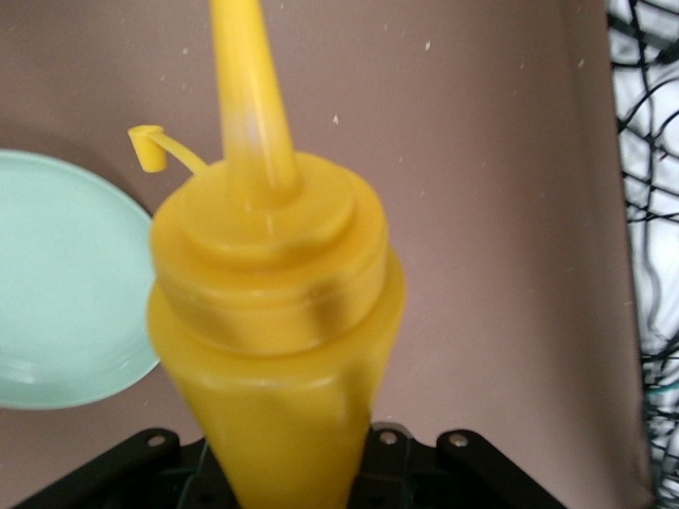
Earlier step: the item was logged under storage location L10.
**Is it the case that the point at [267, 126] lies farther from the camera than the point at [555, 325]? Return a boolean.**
False

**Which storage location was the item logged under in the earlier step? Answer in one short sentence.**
The item was logged under storage location L10.

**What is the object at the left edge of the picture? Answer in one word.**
Plate

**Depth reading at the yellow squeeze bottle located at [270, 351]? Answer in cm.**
~7.4 cm.

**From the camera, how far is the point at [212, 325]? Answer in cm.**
~7.0 cm.

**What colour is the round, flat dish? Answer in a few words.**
Pale mint green.

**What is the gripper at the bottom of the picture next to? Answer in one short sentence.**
The gripper is next to the yellow squeeze bottle.

